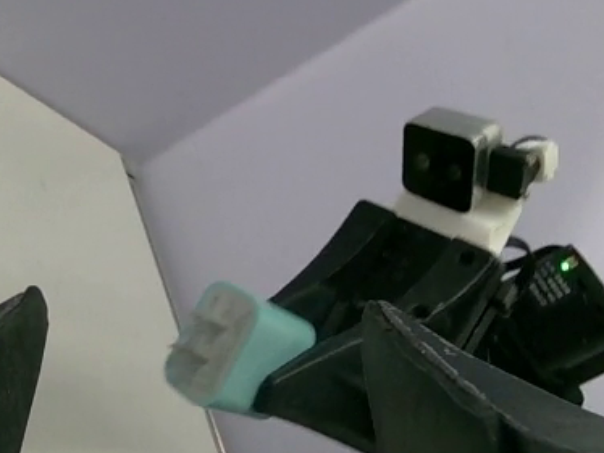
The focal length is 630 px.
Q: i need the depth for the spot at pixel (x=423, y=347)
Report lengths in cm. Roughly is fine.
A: About 11 centimeters
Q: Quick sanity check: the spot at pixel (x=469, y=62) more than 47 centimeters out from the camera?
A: Yes
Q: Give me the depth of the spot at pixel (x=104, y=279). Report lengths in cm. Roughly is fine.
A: About 80 centimeters
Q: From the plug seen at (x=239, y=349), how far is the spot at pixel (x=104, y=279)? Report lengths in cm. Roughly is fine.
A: About 64 centimeters
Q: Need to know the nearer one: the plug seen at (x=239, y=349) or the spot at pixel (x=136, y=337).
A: The plug seen at (x=239, y=349)
